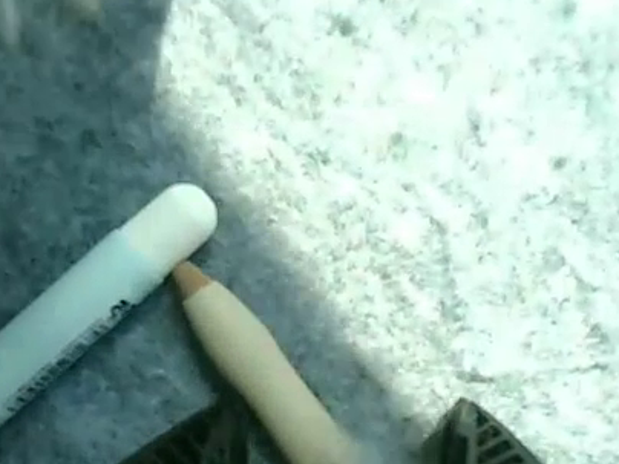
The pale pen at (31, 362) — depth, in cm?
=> 11.2 centimetres.
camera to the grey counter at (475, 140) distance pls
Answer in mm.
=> 129 millimetres.
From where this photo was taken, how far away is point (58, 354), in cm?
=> 11.3 centimetres.
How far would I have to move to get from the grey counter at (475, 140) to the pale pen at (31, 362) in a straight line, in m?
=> 0.087 metres.
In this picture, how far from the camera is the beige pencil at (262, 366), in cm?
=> 11.7 centimetres.
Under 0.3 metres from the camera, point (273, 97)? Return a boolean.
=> True
